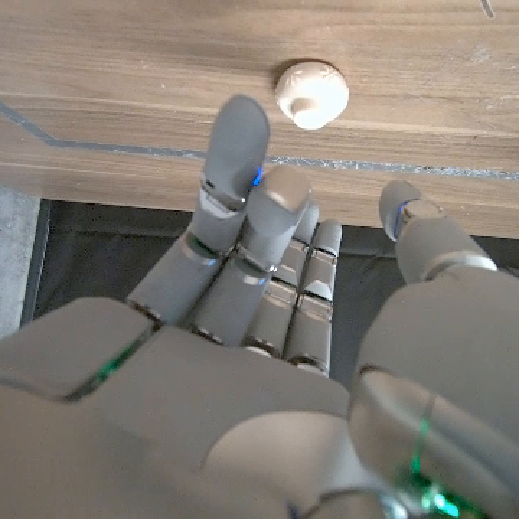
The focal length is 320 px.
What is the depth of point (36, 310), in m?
0.61
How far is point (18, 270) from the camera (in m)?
0.60
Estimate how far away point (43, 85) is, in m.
0.26
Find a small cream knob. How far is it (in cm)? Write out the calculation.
Location: (312, 91)
Edge pixels: (288, 69), (337, 118)
Size in pixels = √((337 - 288)² + (118 - 69)²) = 69 px
Physical size ≈ 4.5 cm
Depth = focal length × physical size / size in pixels = 320 × 4.5 / 69 = 20.9 cm
